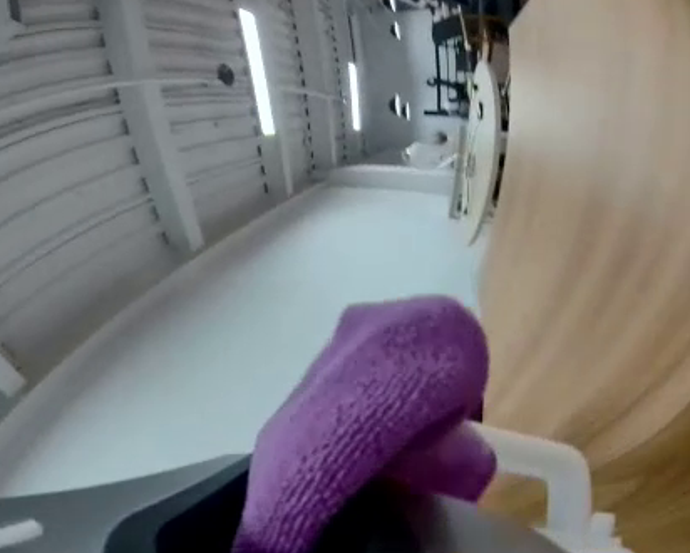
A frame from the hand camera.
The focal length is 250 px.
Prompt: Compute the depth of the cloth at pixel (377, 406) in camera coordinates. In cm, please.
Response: about 7.0 cm

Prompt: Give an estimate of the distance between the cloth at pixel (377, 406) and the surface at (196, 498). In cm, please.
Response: about 6.1 cm

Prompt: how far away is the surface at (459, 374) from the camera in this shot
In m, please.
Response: about 0.078 m

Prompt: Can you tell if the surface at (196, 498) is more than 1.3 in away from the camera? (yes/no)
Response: yes

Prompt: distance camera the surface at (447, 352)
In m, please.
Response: about 0.080 m

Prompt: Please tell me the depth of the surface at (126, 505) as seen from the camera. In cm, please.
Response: about 3.4 cm

